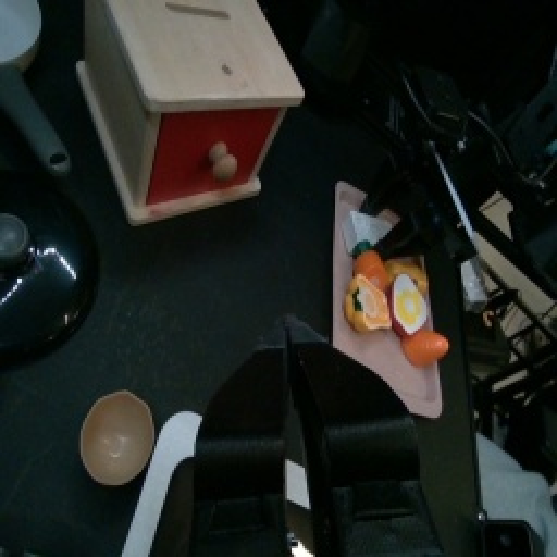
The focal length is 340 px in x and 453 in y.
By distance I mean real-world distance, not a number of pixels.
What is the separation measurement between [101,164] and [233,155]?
0.117m

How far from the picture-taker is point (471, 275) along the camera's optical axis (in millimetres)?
858

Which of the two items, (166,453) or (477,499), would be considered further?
(477,499)

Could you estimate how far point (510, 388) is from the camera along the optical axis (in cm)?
147.6

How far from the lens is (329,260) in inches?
15.23

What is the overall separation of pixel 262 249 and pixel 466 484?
285 mm

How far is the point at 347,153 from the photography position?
487 mm

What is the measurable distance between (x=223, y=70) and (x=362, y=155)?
29.8 centimetres

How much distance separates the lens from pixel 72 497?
0.205 meters

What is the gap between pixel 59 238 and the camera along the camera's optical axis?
24.5 centimetres

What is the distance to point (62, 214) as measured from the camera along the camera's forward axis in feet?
0.828

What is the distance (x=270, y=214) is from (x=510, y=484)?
17.51 inches

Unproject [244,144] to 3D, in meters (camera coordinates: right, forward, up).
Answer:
(-0.032, 0.308, 0.093)

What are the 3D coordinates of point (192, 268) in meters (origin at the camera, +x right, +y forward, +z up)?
(-0.077, 0.302, 0.008)

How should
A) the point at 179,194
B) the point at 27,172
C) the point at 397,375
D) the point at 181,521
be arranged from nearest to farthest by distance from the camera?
1. the point at 181,521
2. the point at 27,172
3. the point at 179,194
4. the point at 397,375

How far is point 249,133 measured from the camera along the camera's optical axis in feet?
0.985

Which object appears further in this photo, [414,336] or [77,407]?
[414,336]

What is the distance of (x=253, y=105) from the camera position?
0.267 meters

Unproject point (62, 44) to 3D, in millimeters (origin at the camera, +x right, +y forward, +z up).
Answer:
(-210, 326, 172)

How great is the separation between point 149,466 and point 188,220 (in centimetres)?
16.6

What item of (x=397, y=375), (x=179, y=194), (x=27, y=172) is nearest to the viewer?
(x=27, y=172)

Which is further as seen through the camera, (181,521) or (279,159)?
(279,159)

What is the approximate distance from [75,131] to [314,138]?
0.934ft
